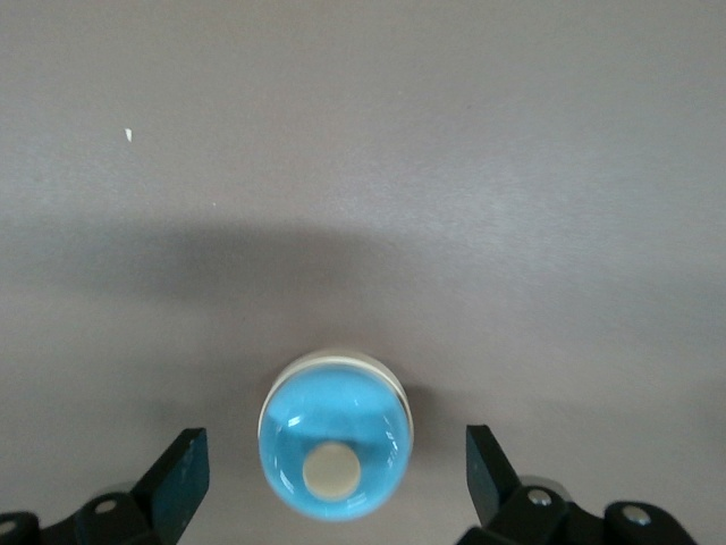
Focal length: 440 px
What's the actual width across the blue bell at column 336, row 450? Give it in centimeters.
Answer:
My estimate is 5.7 centimeters.
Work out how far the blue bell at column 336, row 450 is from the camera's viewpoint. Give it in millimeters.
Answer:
Roughly 152 millimeters from the viewpoint.
